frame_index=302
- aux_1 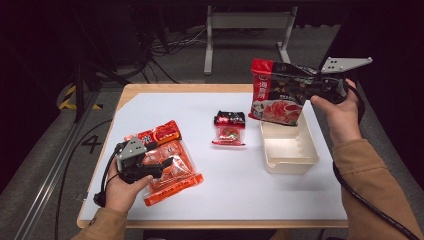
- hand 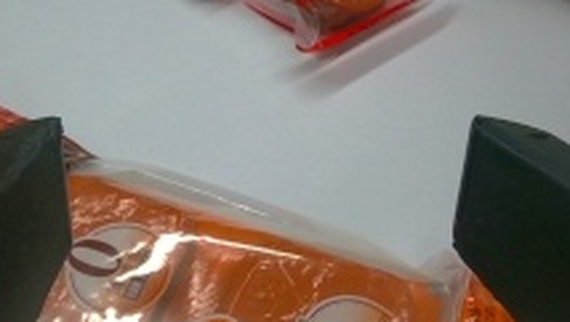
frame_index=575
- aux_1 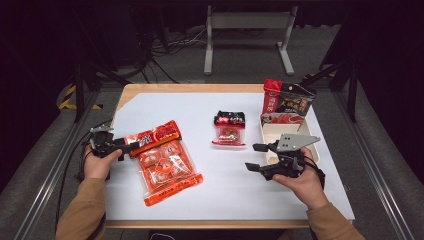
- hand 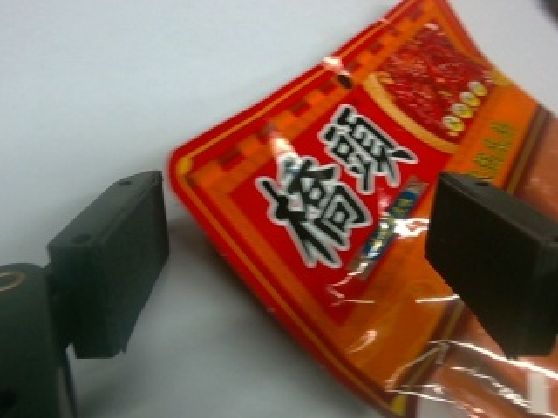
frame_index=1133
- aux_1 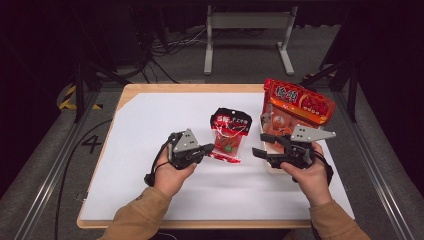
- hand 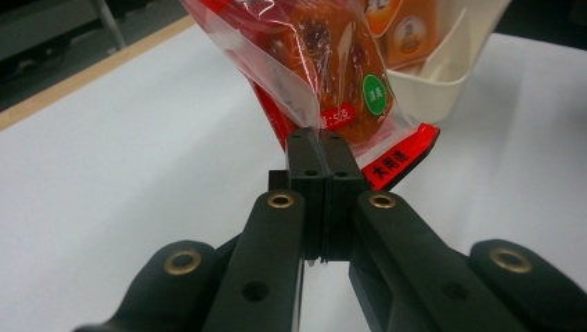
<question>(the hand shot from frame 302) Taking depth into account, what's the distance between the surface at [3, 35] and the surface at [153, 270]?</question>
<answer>18.1 cm</answer>
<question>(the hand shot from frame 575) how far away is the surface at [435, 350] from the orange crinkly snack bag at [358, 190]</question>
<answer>5.2 cm</answer>
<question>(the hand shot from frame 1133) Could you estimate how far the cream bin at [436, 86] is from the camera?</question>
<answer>23.8 cm</answer>
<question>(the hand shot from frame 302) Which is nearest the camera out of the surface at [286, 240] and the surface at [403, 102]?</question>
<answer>the surface at [286, 240]</answer>
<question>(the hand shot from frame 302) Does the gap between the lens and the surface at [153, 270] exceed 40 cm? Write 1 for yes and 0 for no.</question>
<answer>0</answer>
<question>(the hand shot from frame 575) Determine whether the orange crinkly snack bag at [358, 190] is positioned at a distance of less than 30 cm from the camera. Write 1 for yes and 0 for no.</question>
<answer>1</answer>
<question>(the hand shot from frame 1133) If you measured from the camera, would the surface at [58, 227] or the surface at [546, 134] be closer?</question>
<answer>the surface at [58, 227]</answer>
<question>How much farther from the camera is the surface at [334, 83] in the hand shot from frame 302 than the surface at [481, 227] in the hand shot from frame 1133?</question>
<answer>8.2 cm</answer>
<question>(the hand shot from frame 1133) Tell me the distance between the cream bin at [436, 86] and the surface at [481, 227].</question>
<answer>11.2 cm</answer>
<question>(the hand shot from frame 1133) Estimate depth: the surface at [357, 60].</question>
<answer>13.8 cm</answer>
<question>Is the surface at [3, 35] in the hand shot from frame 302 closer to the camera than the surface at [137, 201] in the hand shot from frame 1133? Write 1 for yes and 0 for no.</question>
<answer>0</answer>
